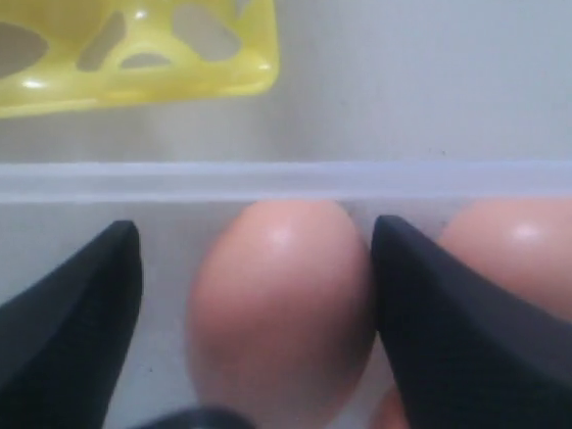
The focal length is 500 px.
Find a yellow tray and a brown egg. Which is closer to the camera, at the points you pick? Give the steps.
Yellow tray: at (45, 25), depth ~ 13.1 cm
Brown egg: at (281, 322), depth ~ 10.5 cm
Comparison: 10.5 < 13.1
Closer to the camera: brown egg
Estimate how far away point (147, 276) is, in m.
0.136
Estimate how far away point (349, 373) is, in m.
0.112
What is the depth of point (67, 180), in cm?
13.4
